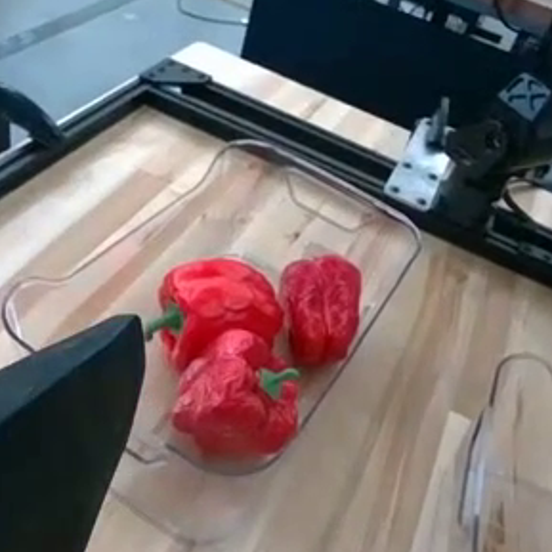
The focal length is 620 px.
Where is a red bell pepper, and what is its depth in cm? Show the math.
Pixel: (319, 289)
Endpoints: (316, 259), (333, 359)
Apparent span = sqrt((333 - 316)^2 + (359 - 259)^2) = 101 px
Real span ≈ 7.5 cm
Depth = focal length * real span / apparent span = 620 * 7.5 / 101 = 46.0 cm
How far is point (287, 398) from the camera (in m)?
0.373
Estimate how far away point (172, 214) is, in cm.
55.8
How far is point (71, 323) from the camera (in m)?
0.444
